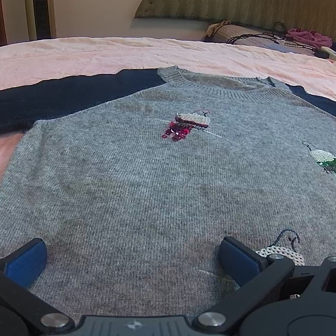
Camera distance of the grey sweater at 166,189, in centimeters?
17.9 centimeters
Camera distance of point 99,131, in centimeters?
23.1 centimeters
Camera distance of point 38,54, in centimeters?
46.1 centimeters
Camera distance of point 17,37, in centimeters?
114.7 centimeters
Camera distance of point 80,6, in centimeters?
111.6 centimeters
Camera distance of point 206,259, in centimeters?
13.9 centimeters
